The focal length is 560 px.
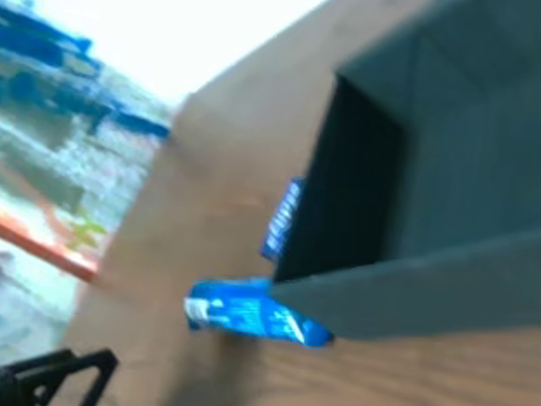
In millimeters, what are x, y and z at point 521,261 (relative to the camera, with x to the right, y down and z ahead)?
(99, 23, 217)

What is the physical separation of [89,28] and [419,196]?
2.937 feet

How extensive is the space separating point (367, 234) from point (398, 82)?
0.369 ft

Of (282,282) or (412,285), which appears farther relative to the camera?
(282,282)

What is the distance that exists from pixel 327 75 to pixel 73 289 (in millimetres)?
633

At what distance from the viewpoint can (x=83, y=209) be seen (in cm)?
104.3

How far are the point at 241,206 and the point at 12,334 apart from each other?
547 mm

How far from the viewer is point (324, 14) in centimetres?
76.2

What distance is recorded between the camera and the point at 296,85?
0.702 metres

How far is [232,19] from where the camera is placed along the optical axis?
0.927m

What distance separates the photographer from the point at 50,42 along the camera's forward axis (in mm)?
1044

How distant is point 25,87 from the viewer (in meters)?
1.014

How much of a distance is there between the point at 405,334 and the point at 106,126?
88.3cm

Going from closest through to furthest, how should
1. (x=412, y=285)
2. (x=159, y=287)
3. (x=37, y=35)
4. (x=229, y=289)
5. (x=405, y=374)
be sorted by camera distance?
(x=412, y=285) < (x=405, y=374) < (x=229, y=289) < (x=159, y=287) < (x=37, y=35)

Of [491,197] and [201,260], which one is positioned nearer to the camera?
[491,197]

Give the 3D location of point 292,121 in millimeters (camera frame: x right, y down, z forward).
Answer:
(26, -93, 646)

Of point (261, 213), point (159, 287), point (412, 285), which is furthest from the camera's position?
point (159, 287)

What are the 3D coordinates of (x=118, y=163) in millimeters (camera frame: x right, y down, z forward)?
(-292, -76, 1091)

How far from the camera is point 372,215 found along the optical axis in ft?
1.289

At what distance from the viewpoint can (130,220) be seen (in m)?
0.992

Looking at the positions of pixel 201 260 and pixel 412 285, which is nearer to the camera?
pixel 412 285

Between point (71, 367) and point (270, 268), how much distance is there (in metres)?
0.193

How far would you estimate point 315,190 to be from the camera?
1.220 ft
